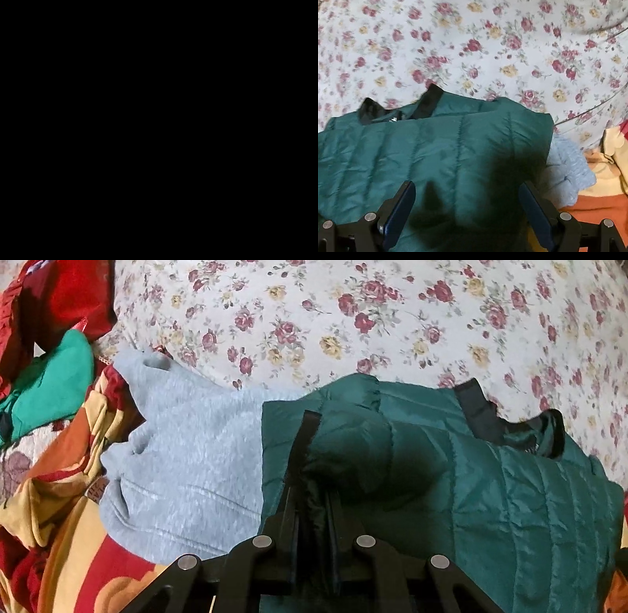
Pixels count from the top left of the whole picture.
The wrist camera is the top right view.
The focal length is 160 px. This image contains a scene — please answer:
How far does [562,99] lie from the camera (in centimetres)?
25.6

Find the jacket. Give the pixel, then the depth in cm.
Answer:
[437,159], 16.5 cm

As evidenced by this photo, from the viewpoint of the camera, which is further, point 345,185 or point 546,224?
point 345,185

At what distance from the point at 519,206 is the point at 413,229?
0.103 m

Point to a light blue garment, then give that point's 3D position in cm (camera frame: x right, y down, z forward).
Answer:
(567, 167), at (13.4, 5.5, 19.8)

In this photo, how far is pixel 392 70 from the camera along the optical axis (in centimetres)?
28.6

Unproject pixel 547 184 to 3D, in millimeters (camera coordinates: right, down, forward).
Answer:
(99, 75, 189)

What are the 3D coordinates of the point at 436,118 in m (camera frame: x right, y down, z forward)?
(-0.045, -0.009, 0.196)

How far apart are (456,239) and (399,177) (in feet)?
0.283

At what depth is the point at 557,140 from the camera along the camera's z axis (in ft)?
0.754

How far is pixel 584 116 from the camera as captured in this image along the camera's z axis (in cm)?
25.3

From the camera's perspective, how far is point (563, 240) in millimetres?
51

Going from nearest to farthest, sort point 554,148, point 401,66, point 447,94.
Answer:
point 554,148
point 447,94
point 401,66

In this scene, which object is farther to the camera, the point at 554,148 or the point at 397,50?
the point at 397,50

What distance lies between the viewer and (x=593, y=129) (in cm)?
25.7

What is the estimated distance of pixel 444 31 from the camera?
26.3 cm

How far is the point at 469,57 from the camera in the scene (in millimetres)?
273

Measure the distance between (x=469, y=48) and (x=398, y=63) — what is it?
5.48 inches

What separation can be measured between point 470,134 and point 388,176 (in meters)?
0.102
